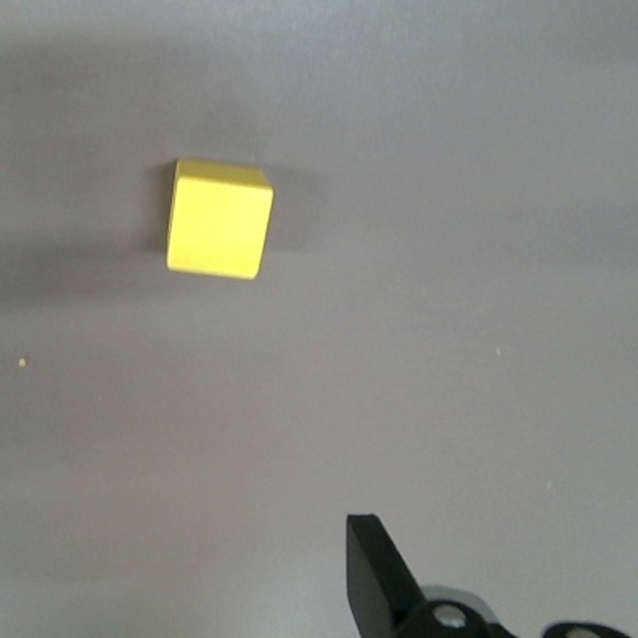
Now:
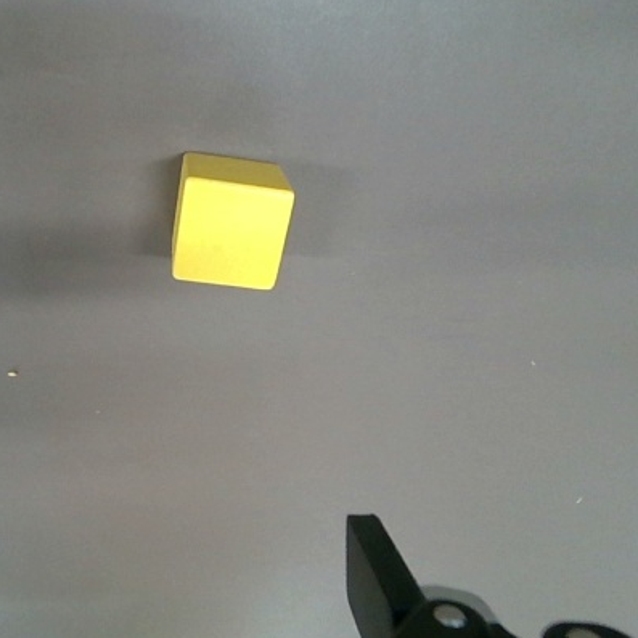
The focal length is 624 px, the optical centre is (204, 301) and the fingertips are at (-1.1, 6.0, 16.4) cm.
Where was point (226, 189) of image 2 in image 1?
[214, 187]
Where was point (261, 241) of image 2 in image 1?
[244, 234]
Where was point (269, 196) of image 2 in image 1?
[251, 194]
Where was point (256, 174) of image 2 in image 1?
[240, 175]
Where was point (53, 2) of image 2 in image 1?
[63, 30]
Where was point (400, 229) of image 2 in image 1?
[373, 227]
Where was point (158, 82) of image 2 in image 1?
[154, 98]
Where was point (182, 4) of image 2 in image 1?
[174, 30]
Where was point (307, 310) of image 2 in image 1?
[291, 302]
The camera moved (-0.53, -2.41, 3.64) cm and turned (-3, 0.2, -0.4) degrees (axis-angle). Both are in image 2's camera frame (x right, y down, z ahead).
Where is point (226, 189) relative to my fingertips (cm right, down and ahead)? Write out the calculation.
Match in image 1: (214, 187)
Lens distortion: small
Corrected for the turn = (214, 187) rotated by (3, -0.2, 0.4) degrees = (213, 153)
Shift in y = 153 - 189 = -36 px
Pixels from centre = 153 - 301 = -148 px
Depth = (focal length * move down - pixels from centre * move ahead) / shift = (624 * (-2.41) - (-148) * 3.64) / (-36) = (-1503.84 - (-538.72)) / (-36) = -965.12 / (-36) = 26.8 cm
Right of the camera = (x - centre x) * depth / focal length = (226 - 204) * 26.8 / 624 = 0.9 cm
Down from the camera = (y - centre y) * depth / focal length = (189 - 301) * 26.8 / 624 = -4.8 cm
From the fingertips = (right, down, depth) - fingertips = (0.9, -4.8, 26.8) - (-1.1, 6.0, 16.4) = (2.0, -10.8, 10.4) cm
Between the fingers? no
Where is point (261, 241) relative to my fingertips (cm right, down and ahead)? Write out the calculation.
Match in image 1: (244, 234)
Lens distortion: small
Corrected for the turn = (244, 234) rotated by (3, -0.2, 0.4) degrees = (243, 201)
Shift in y = 201 - 241 = -40 px
Pixels from centre = 201 - 301 = -100 px
Depth = (focal length * move down - pixels from centre * move ahead) / shift = (624 * (-2.41) - (-100) * 3.64) / (-40) = (-1503.84 - (-364)) / (-40) = -1139.84 / (-40) = 28.5 cm
Right of the camera = (x - centre x) * depth / focal length = (261 - 204) * 28.5 / 624 = 2.6 cm
Down from the camera = (y - centre y) * depth / focal length = (241 - 301) * 28.5 / 624 = -2.7 cm
From the fingertips = (right, down, depth) - fingertips = (2.6, -2.7, 28.5) - (-1.1, 6.0, 16.4) = (3.7, -8.7, 12.1) cm
Between the fingers? no
